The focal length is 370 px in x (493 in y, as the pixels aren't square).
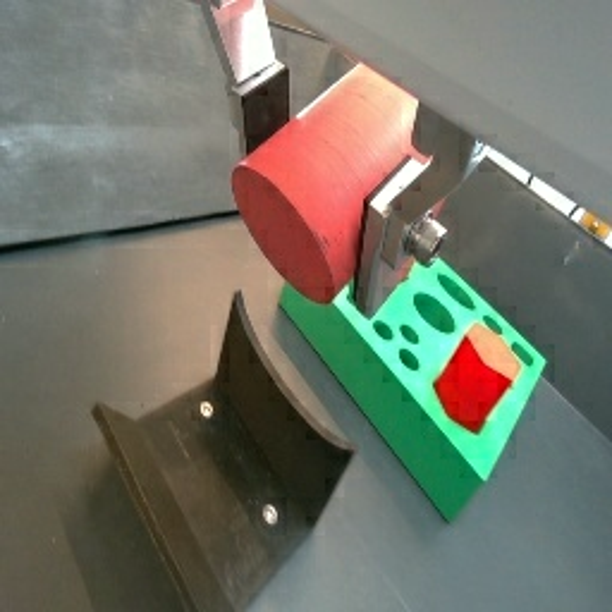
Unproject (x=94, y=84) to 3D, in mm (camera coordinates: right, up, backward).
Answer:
(-206, 167, -373)

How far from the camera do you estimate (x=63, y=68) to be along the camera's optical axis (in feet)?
1.161

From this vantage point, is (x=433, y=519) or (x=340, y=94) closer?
(x=340, y=94)

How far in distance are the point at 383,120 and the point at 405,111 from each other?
0.010 meters

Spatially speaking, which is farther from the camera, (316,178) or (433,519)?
(433,519)

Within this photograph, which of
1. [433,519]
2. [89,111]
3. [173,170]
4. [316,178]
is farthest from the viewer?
[173,170]

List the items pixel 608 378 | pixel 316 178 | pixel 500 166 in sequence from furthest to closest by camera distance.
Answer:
pixel 500 166 → pixel 608 378 → pixel 316 178

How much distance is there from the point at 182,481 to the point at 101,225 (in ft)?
0.729

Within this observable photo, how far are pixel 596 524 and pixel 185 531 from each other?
16.07 inches

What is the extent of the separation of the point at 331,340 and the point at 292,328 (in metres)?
0.047

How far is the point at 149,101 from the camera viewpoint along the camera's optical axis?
16.21 inches

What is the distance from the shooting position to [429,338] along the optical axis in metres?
0.379

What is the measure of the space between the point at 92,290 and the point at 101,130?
5.19 inches

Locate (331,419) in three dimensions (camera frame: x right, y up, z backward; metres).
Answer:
(0.029, -0.077, -0.338)

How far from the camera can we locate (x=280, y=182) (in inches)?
4.57

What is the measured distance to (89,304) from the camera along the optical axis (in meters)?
0.317

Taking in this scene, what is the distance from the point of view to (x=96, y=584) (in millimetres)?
204

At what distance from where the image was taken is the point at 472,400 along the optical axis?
0.993 feet

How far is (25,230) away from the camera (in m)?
0.322

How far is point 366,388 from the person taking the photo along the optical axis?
347mm

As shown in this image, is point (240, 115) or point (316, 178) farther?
point (240, 115)

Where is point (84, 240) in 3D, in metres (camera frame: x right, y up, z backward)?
(-0.209, 0.048, -0.361)

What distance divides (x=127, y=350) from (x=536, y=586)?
368 millimetres
